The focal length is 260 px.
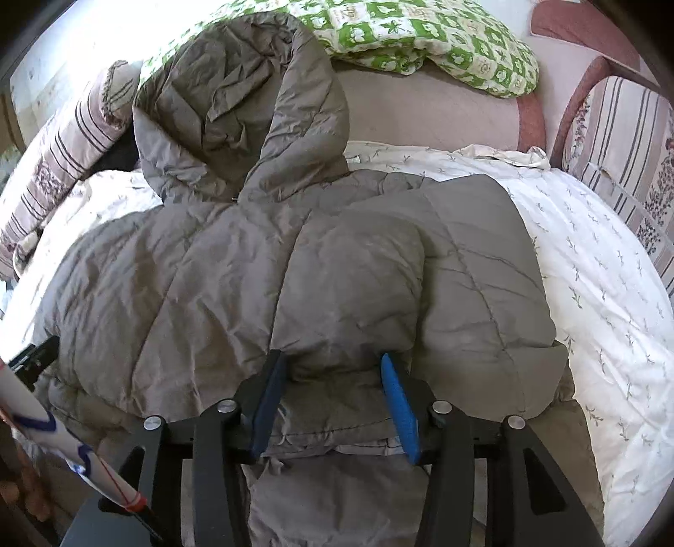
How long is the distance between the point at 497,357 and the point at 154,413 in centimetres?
17.6

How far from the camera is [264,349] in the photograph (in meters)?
0.118

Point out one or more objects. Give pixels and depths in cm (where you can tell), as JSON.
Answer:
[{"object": "jacket", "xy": [210, 273], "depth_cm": 13.9}, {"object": "striped cushion", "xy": [623, 138]}]

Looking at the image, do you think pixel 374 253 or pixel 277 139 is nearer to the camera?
pixel 374 253

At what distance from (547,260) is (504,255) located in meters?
0.121

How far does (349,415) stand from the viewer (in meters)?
0.103

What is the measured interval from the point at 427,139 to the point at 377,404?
418 mm

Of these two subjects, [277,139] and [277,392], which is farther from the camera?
[277,139]

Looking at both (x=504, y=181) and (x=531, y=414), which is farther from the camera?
(x=504, y=181)

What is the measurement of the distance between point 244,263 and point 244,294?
1.9 cm

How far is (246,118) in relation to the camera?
10.37 inches

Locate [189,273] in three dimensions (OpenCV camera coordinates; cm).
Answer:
(-8.7, -1.0, 14.0)

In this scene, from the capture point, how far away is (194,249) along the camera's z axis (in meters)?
0.148

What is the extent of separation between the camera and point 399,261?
4.72 inches

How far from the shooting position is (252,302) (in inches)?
5.05

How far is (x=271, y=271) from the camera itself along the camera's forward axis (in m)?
0.132

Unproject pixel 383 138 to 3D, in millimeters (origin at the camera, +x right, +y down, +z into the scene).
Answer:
(81, -246, 363)

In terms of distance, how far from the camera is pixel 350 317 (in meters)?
0.109
